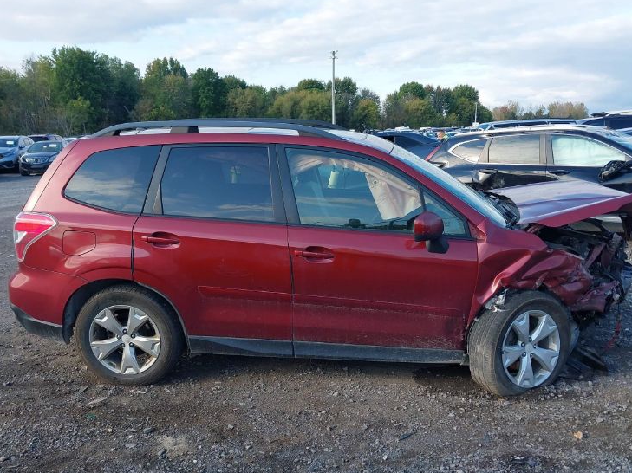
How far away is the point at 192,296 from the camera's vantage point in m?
4.39

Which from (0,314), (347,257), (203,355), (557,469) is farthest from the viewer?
(0,314)

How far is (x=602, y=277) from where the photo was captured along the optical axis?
197 inches

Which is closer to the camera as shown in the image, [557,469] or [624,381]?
[557,469]

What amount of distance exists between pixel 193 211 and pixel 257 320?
889 mm

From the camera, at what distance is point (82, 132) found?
67063mm

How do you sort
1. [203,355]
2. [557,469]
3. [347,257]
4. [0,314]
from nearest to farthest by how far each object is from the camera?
[557,469], [347,257], [203,355], [0,314]

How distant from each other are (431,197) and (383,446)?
1680 millimetres

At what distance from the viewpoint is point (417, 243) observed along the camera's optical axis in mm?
4199

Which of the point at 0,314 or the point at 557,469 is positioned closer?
the point at 557,469

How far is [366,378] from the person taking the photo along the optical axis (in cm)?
470

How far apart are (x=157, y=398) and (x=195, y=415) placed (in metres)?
0.40

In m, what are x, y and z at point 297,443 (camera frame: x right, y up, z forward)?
(-0.11, -1.25, 3.78)

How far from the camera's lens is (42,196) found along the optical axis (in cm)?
462

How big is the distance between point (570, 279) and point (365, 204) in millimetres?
1538

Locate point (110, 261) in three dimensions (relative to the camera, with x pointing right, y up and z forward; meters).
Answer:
(-1.45, -0.17, 4.39)

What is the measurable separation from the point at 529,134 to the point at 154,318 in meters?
6.98

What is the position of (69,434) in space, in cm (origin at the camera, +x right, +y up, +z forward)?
(-155, -125, 392)

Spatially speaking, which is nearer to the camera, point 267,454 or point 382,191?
point 267,454

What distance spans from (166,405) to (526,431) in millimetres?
2369

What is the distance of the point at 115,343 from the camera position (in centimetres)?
451

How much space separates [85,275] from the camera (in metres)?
4.45

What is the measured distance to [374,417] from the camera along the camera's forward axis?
4085mm
